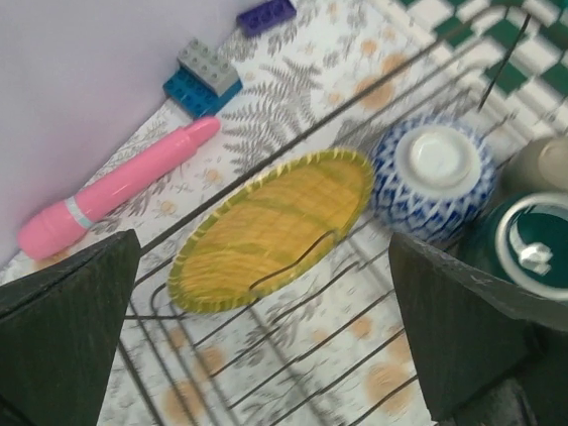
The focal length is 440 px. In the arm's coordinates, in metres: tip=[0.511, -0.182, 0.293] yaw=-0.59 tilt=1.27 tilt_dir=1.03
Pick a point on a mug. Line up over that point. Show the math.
Mug: pixel (557, 166)
Where the gripper would land: (312, 321)
Error right in the image ≈ 0.199 m
Error up in the image ≈ 0.104 m
Image right, in the arm's axes = (cos(yaw), sin(yaw)) = (cos(-0.59), sin(-0.59)) = (0.831, -0.556)
Image up, in the arm's axes = (-sin(yaw), cos(yaw)) = (0.556, 0.831)
Move = error right × image right + error up × image up = 0.199 × (0.831, -0.556) + 0.104 × (0.556, 0.831) = (0.223, -0.024) m
Goal = tip + move = (0.511, -0.182) + (0.223, -0.024) = (0.734, -0.206) m
Length of the move = √(0.223² + (-0.024)²) = 0.224 m
Lined up already (within 0.02 m)? 0.224 ≥ 0.02, so no
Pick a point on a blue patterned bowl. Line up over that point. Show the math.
Blue patterned bowl: pixel (435, 171)
Where the gripper would land: (312, 321)
Error right in the image ≈ 0.107 m
Error up in the image ≈ 0.104 m
Image right, in the arm's axes = (cos(yaw), sin(yaw)) = (cos(-0.59), sin(-0.59)) = (0.831, -0.556)
Image up, in the arm's axes = (-sin(yaw), cos(yaw)) = (0.556, 0.831)
Move = error right × image right + error up × image up = 0.107 × (0.831, -0.556) + 0.104 × (0.556, 0.831) = (0.147, 0.027) m
Goal = tip + move = (0.511, -0.182) + (0.147, 0.027) = (0.658, -0.155) m
Length of the move = √(0.147² + 0.027²) = 0.149 m
Lined up already (within 0.02 m)? 0.149 ≥ 0.02, so no
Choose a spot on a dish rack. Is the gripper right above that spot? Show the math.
Dish rack: pixel (177, 335)
Where the gripper would land: (312, 321)
Error right in the image ≈ -0.129 m
Error up in the image ≈ -0.013 m
Image right, in the arm's axes = (cos(yaw), sin(yaw)) = (cos(-0.59), sin(-0.59)) = (0.831, -0.556)
Image up, in the arm's axes = (-sin(yaw), cos(yaw)) = (0.556, 0.831)
Move = error right × image right + error up × image up = -0.129 × (0.831, -0.556) + (-0.013) × (0.556, 0.831) = (-0.114, 0.061) m
Goal = tip + move = (0.511, -0.182) + (-0.114, 0.061) = (0.397, -0.121) m
Length of the move = √((-0.114)² + 0.061²) = 0.129 m
Lined up (within 0.02 m)? 0.129 ≥ 0.02, so no
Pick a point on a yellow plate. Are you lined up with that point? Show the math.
Yellow plate: pixel (280, 223)
Where the gripper would land: (312, 321)
Error right in the image ≈ -0.016 m
Error up in the image ≈ 0.066 m
Image right, in the arm's axes = (cos(yaw), sin(yaw)) = (cos(-0.59), sin(-0.59)) = (0.831, -0.556)
Image up, in the arm's axes = (-sin(yaw), cos(yaw)) = (0.556, 0.831)
Move = error right × image right + error up × image up = -0.016 × (0.831, -0.556) + 0.066 × (0.556, 0.831) = (0.023, 0.064) m
Goal = tip + move = (0.511, -0.182) + (0.023, 0.064) = (0.534, -0.118) m
Length of the move = √(0.023² + 0.064²) = 0.068 m
Lined up (within 0.02 m)? 0.068 ≥ 0.02, so no
